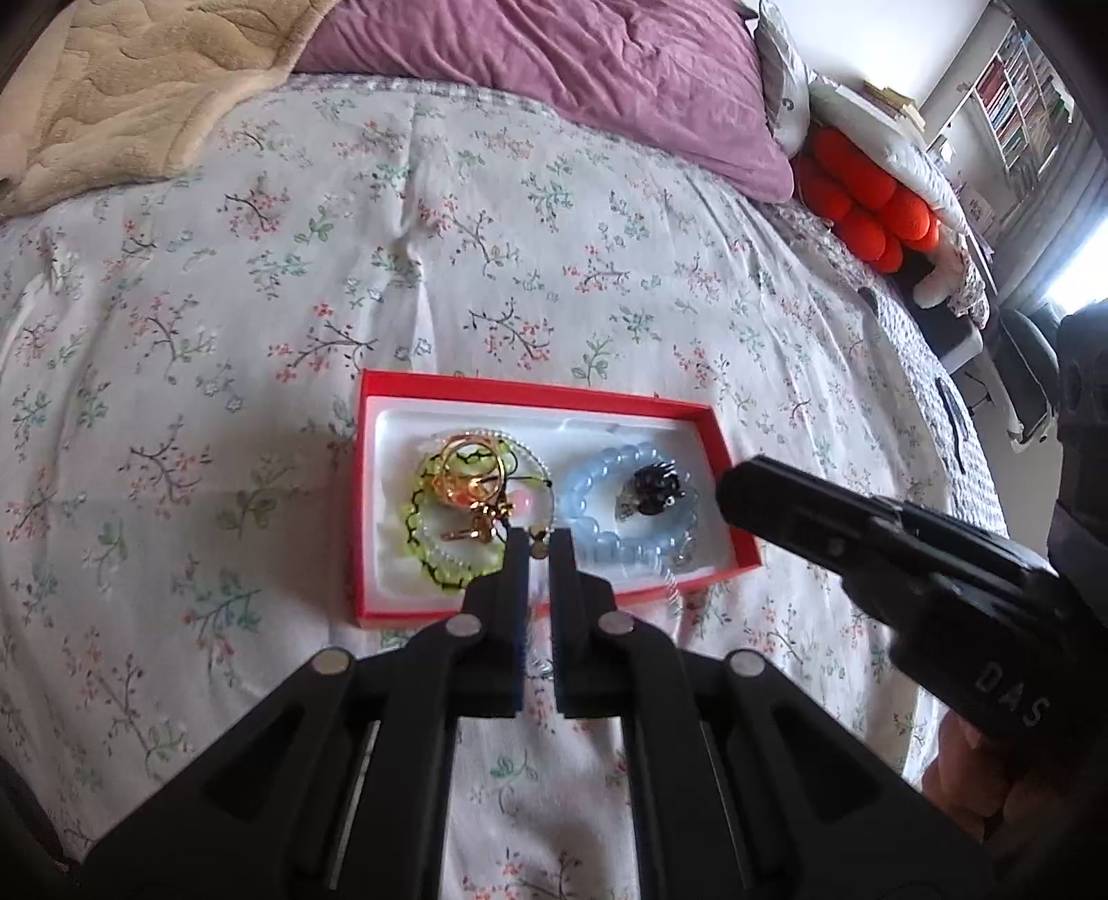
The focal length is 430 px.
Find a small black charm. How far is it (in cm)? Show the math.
Pixel: (656, 485)
Edges: (616, 505), (679, 479)
Size in pixels = √((679 − 616)² + (505 − 479)²) = 68 px
True size ≈ 3.2 cm
Distance = focal length × true size ÷ size in pixels = 430 × 3.2 ÷ 68 = 20.2 cm
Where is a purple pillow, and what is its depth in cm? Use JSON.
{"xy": [690, 88], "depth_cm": 45.5}
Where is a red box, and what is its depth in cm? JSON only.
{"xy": [413, 385], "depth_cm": 16.7}
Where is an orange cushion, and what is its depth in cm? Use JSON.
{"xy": [863, 235], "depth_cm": 63.0}
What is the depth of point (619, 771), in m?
0.157
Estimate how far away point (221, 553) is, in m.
0.142
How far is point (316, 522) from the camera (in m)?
0.166
